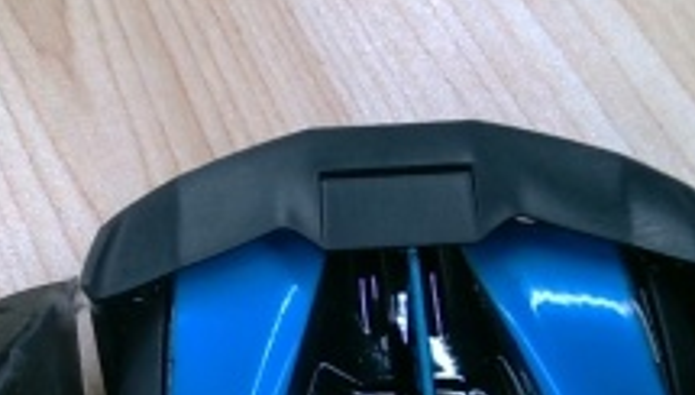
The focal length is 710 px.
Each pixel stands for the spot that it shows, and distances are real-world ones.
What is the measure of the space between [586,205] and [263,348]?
0.04m

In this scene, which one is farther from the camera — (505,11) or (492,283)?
(505,11)

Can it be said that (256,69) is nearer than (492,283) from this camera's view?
No

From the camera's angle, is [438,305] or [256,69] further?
[256,69]

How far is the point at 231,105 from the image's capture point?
11.8 centimetres

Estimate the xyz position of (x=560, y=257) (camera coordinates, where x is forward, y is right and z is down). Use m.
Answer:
(0.073, 0.022, 0.006)

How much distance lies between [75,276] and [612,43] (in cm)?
9.8

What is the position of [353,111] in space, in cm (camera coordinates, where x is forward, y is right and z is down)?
(11.9, 0.1, -1.4)

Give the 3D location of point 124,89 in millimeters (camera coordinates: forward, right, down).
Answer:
(118, -37, -18)

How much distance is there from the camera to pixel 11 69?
11.7 cm

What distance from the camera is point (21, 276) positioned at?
0.342 feet

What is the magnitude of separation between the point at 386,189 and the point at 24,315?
43 mm

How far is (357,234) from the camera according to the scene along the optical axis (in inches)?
2.77

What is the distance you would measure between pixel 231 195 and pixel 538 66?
73 mm

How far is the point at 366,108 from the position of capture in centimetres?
12.0

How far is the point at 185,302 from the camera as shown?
0.234ft

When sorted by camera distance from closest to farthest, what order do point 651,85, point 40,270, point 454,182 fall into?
1. point 454,182
2. point 40,270
3. point 651,85

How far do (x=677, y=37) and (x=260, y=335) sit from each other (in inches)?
3.86

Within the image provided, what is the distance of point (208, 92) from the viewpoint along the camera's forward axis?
11.9cm

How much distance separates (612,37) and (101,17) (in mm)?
89

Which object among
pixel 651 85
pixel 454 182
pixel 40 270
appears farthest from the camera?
pixel 651 85

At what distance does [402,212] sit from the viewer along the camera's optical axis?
0.07 metres

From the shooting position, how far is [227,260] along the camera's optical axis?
7.3 cm
